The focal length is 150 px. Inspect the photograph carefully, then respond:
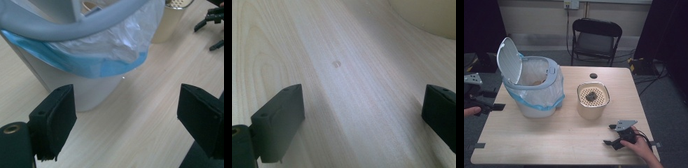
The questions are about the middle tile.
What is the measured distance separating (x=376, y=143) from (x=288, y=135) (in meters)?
0.053

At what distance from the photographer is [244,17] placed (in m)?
0.157

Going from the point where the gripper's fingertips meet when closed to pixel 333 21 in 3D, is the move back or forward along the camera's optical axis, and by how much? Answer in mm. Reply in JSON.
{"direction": "forward", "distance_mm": 37}

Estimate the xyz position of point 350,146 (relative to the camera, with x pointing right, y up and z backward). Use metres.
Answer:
(0.004, -0.038, -0.094)

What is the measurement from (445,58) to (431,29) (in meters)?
0.030

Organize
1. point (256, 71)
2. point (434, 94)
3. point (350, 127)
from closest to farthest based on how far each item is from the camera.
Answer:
point (434, 94) < point (350, 127) < point (256, 71)

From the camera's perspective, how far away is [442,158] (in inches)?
3.47

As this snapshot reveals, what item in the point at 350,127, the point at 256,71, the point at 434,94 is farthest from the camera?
the point at 256,71

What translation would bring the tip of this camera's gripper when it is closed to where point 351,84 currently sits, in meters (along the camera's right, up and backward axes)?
(-0.007, 0.006, -0.002)

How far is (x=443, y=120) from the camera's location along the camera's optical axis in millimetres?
70

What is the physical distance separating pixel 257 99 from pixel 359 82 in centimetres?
7.5

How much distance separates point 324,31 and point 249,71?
7.1cm

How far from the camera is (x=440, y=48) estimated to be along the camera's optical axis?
0.419ft

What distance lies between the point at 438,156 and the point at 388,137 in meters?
0.031

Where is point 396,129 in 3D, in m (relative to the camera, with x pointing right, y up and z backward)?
(0.034, -0.029, -0.097)

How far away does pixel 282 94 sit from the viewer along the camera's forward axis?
7.6 cm

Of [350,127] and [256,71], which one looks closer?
[350,127]

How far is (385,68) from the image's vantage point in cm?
12.0

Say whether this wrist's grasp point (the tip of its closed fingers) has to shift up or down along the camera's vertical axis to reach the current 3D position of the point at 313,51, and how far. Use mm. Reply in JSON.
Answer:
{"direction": "up", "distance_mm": 34}

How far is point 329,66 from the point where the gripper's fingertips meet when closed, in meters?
0.033

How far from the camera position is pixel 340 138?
0.096m

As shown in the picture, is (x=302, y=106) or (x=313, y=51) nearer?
(x=302, y=106)

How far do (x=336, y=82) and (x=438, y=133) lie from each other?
0.072m

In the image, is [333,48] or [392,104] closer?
[392,104]

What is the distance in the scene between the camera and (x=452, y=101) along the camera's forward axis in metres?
0.065

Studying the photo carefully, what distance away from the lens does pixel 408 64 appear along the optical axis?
0.397 feet

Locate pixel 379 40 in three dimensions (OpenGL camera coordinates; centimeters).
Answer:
(3.2, 3.8, -13.5)
